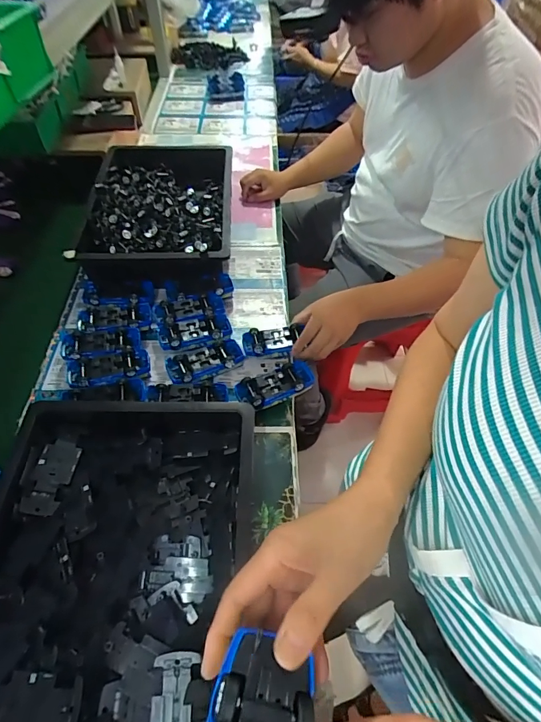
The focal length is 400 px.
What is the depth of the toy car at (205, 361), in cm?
69.3
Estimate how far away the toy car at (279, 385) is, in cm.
65.6
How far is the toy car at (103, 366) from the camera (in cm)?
67.3
